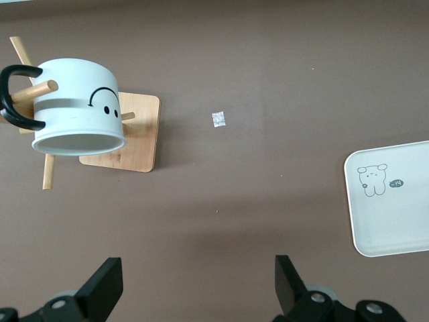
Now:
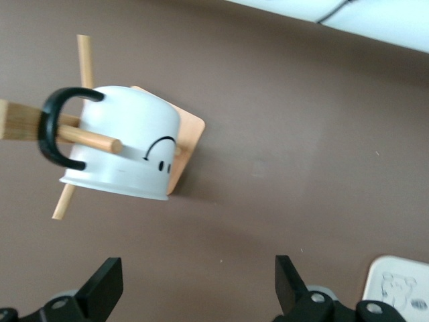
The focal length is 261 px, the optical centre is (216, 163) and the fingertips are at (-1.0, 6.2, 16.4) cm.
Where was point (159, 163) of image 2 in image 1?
[104, 107]
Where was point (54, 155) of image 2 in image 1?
[14, 117]
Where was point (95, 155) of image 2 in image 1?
[50, 113]
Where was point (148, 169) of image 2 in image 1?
[95, 112]
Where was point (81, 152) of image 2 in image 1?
[39, 115]
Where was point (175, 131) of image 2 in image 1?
[112, 84]
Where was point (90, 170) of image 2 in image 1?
[49, 124]
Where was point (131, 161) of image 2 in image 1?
[79, 108]
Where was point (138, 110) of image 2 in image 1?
[70, 70]
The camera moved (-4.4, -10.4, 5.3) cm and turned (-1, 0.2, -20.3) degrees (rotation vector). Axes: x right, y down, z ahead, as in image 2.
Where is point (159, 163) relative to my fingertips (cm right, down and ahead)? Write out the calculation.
Same point in image 1: (104, 107)
Lens distortion: small
Corrected for the turn = (104, 107) rotated by (1, -0.2, 20.3) degrees = (130, 66)
Shift in y = 66 - 163 = -97 px
Pixels from centre = 66 - 163 = -97 px
Depth = (focal length * move down - pixels from centre * move ahead) / shift = (261 * (-10.4) - (-97) * 5.3) / (-97) = (-2714.4 - (-514.1)) / (-97) = -2200.3 / (-97) = 22.7 cm
Right of the camera = (x - centre x) * depth / focal length = (159 - 216) * 22.7 / 261 = -5.0 cm
Down from the camera = (y - centre y) * depth / focal length = (163 - 163) * 22.7 / 261 = 0.0 cm
Offset = (right, down, depth) - fingertips = (-5.0, 0.0, 22.7) - (-1.0, 6.2, 16.4) = (-4.0, -6.2, 6.3) cm
If I closed now, would that point be between the fingertips? no
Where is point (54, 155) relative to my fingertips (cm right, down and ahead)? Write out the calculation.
Same point in image 1: (14, 117)
Lens distortion: small
Corrected for the turn = (14, 117) rotated by (1, -0.2, 20.3) degrees = (41, 44)
Shift in y = 44 - 155 = -111 px
Pixels from centre = 44 - 163 = -119 px
Depth = (focal length * move down - pixels from centre * move ahead) / shift = (261 * (-10.4) - (-119) * 5.3) / (-111) = (-2714.4 - (-630.7)) / (-111) = -2083.7 / (-111) = 18.8 cm
Right of the camera ~ -11.9 cm
Down from the camera ~ -0.6 cm
Offset = (right, down, depth) - fingertips = (-11.9, -0.6, 18.8) - (-1.0, 6.2, 16.4) = (-10.9, -6.8, 2.4) cm
If I closed now, would that point be between the fingertips? no
